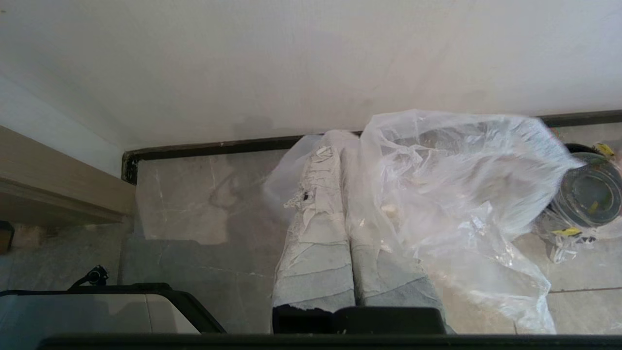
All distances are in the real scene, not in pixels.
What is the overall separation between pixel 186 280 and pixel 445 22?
652mm

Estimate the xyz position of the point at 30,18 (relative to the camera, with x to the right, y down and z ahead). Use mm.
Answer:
(-318, -178, 354)

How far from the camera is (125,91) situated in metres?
0.50

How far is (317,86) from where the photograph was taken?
527 mm

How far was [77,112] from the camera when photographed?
54.9 cm

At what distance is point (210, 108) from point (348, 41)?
0.921 ft

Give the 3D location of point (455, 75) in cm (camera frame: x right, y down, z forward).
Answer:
(24.2, -16.9, 52.6)

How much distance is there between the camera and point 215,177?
722 mm

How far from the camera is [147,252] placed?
0.68m

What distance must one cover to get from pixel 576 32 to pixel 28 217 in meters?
0.99

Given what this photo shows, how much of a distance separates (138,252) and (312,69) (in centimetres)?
53.8

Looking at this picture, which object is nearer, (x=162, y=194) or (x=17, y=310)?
(x=17, y=310)

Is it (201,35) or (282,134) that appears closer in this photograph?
(201,35)

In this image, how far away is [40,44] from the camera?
0.39 m

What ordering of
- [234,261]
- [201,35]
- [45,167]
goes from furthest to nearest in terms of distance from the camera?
[234,261], [45,167], [201,35]

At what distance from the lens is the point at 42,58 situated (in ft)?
1.36

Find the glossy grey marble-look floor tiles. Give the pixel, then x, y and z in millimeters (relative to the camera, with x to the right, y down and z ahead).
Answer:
[194, 204], at (-263, 64, 704)

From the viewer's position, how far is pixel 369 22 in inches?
15.59
